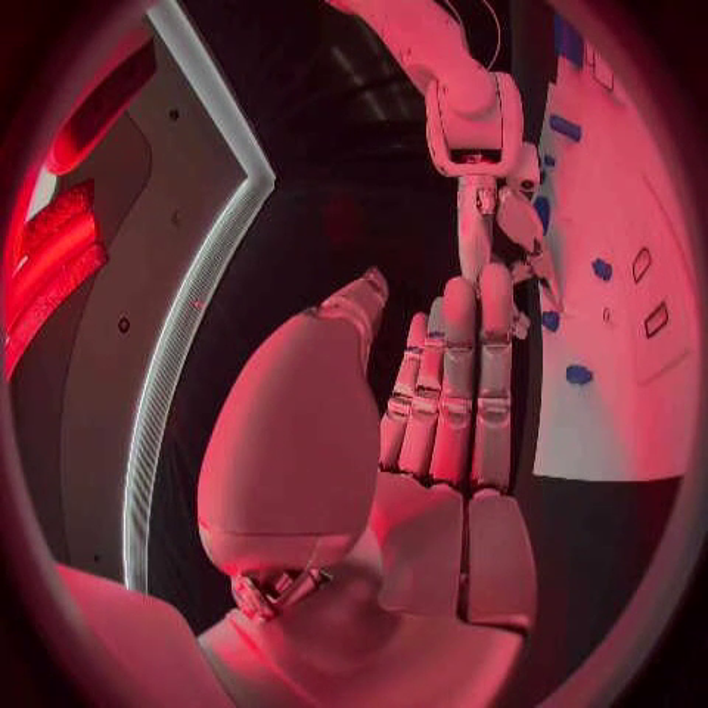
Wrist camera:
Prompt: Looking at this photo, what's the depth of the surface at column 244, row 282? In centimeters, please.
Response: I'd say 111.9 centimeters.

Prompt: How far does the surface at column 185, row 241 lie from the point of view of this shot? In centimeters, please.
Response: 98.1 centimeters.

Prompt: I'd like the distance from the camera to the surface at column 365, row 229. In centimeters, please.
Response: Roughly 91.9 centimeters.

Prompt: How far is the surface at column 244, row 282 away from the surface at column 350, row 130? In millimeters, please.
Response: It comes to 1058 millimeters.

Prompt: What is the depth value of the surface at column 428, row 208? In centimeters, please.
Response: The depth is 82.8 centimeters.

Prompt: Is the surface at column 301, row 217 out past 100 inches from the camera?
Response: No.

